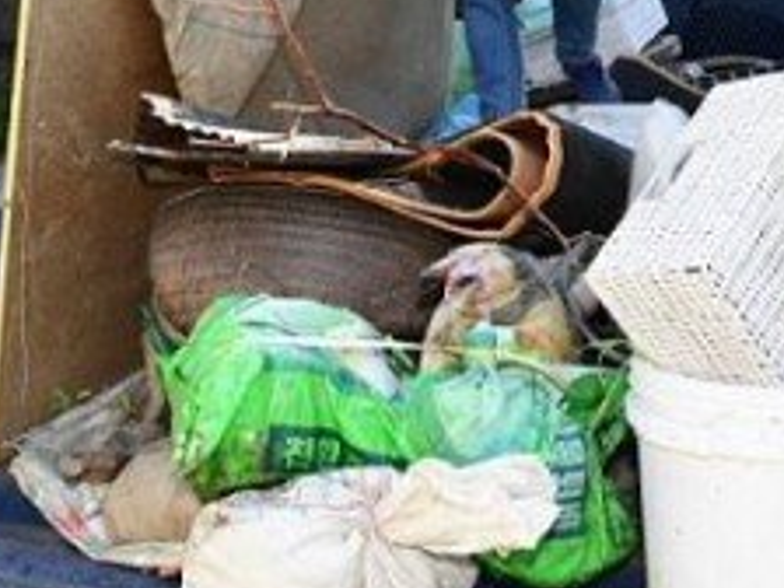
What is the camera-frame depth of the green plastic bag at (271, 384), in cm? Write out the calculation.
Edges: (162, 390), (407, 390)
Actual size across the view ≈ 27.9 cm
Size in pixels = 407 - 162 = 245 px
Focal length ≈ 1630 px
Distance from the camera = focal length · actual size / size in pixels = 1630 · 27.9 / 245 = 185.6 cm
